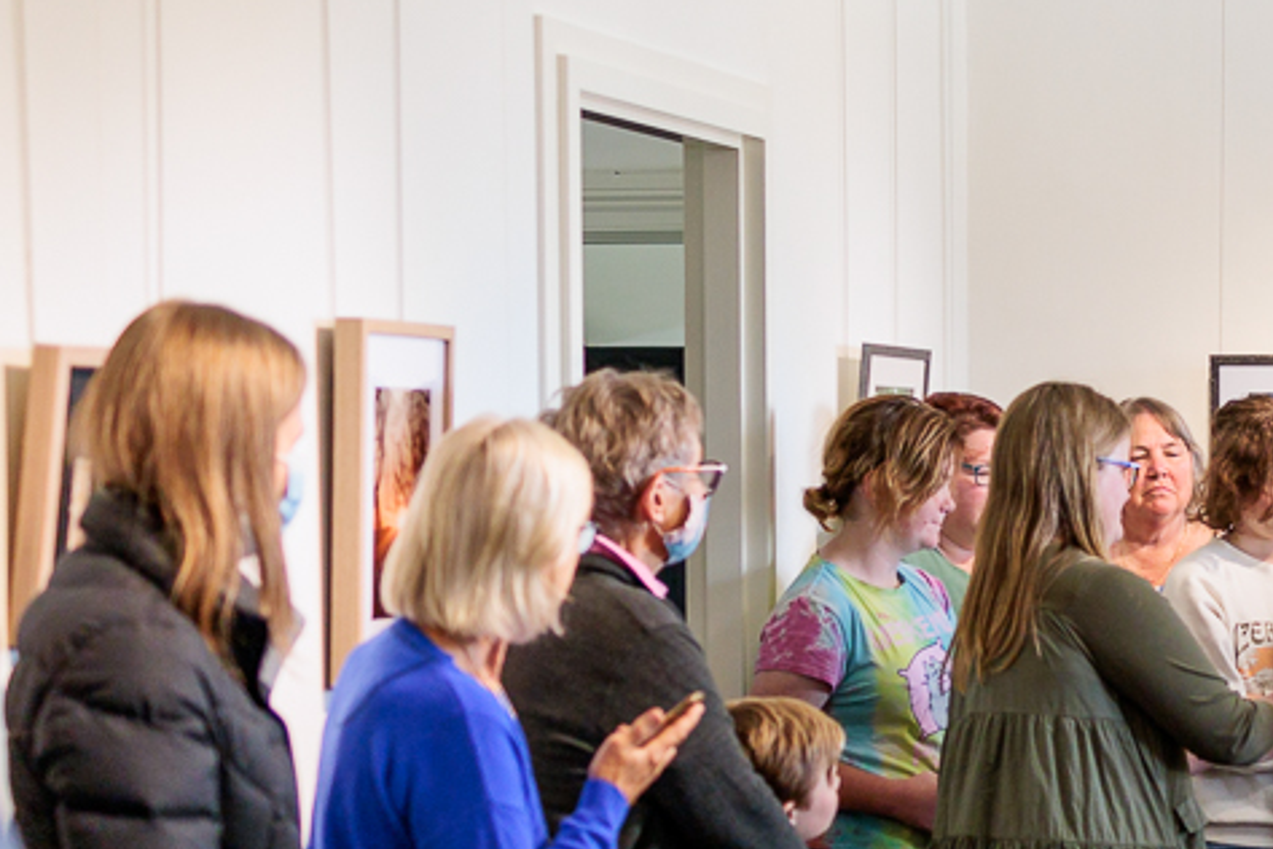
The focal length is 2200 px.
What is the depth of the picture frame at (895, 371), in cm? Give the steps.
Edges: (859, 371), (931, 371)
Real span ≈ 21.1 cm
Span in the image = 931 - 859 = 72 px
Distance from the camera = focal length * real span / span in the image = 2200 * 21.1 / 72 = 644.7 cm
